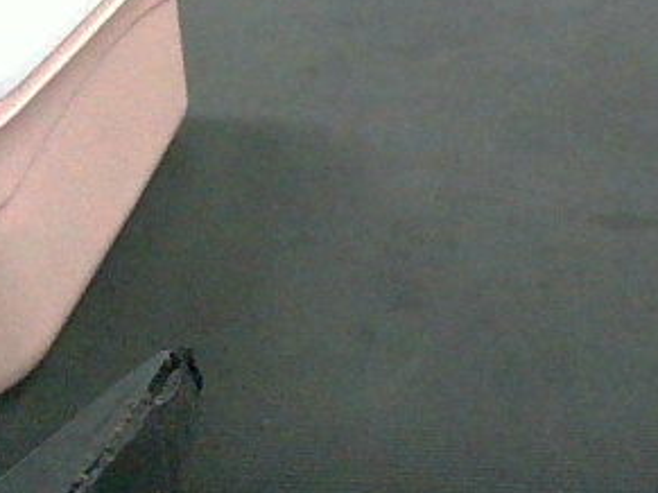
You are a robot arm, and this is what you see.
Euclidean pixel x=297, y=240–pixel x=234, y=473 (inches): 5.9
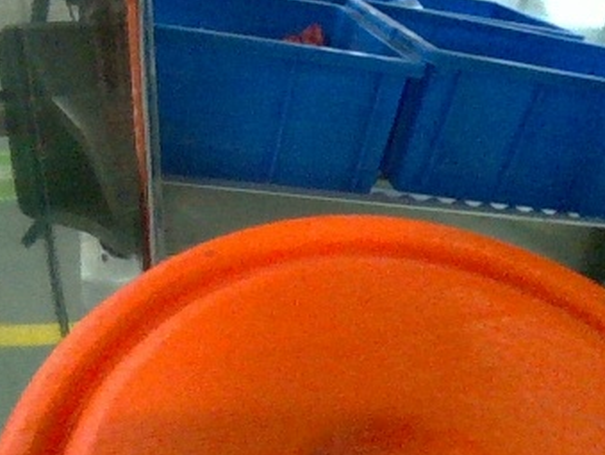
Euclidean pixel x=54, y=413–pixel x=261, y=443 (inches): 1.0
